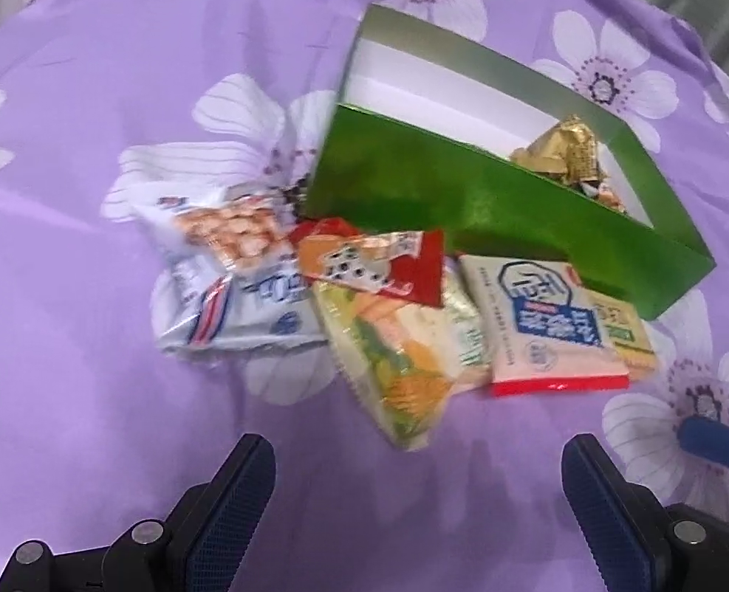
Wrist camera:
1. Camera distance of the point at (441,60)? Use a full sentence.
In this image, the depth of the point at (441,60) is roughly 0.321 m.
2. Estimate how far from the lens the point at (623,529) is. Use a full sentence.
The distance from the camera to the point at (623,529) is 0.066 m.
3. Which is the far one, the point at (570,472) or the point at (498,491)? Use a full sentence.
As for the point at (570,472) and the point at (498,491), the farther away is the point at (498,491).
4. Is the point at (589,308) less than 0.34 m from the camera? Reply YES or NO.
YES
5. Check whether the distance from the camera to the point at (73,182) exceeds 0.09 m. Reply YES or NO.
YES
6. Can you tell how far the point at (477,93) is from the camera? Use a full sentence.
Relative to the camera, the point at (477,93) sits at a depth of 0.342 m.
